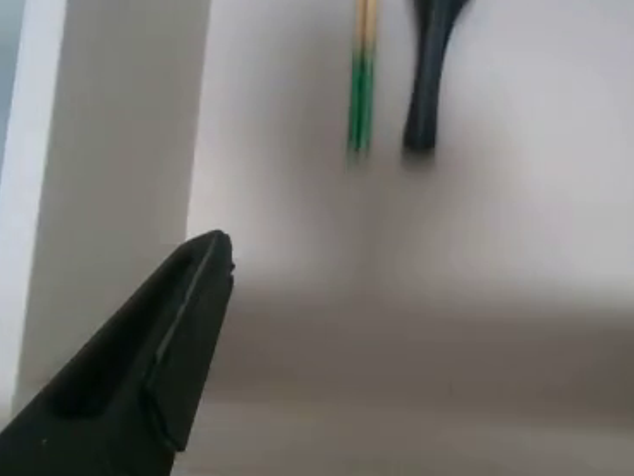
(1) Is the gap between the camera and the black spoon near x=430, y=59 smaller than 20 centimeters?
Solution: no
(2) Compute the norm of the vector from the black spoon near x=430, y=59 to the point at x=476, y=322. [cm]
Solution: 17.8
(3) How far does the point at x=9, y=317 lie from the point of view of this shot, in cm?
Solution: 25.0
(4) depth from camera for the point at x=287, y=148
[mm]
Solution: 398
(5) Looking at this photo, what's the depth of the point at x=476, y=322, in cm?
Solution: 35.7
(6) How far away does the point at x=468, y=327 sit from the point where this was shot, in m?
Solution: 0.358
